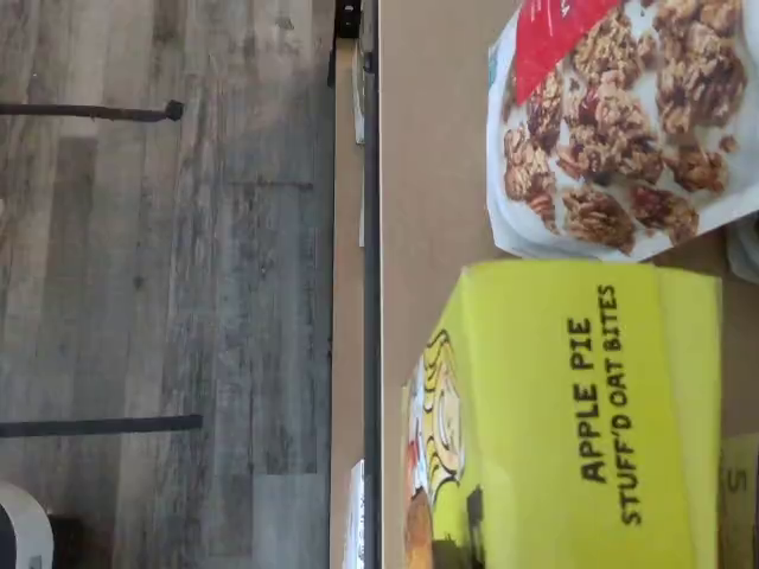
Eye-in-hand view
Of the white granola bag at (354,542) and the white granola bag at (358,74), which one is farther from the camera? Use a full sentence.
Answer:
Between the white granola bag at (358,74) and the white granola bag at (354,542), the object deeper in the scene is the white granola bag at (358,74).
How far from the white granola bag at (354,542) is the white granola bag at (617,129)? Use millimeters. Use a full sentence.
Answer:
The distance separating the white granola bag at (617,129) and the white granola bag at (354,542) is roughly 617 mm.
